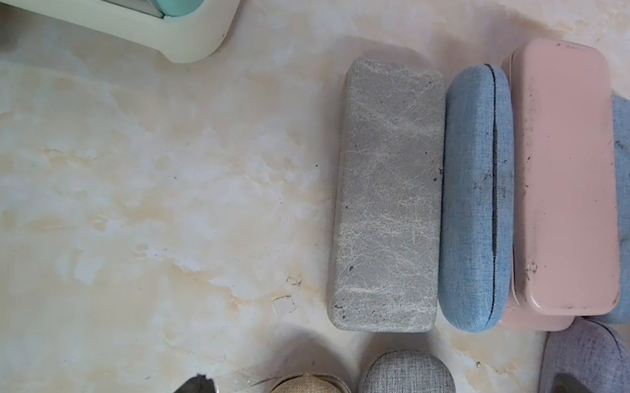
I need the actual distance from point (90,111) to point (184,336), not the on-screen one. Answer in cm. About 14.1 cm.
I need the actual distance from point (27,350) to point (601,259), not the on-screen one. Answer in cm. About 33.3 cm.
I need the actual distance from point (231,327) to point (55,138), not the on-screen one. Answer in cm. About 15.0 cm.
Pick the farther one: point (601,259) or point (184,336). Point (184,336).
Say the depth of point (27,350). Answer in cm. About 23.6 cm.
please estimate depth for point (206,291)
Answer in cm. About 24.3 cm.
